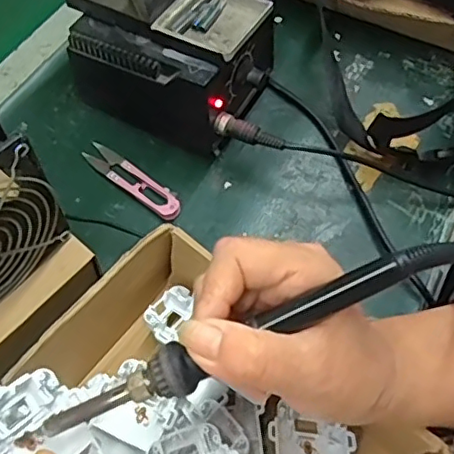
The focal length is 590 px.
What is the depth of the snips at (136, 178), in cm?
48.9
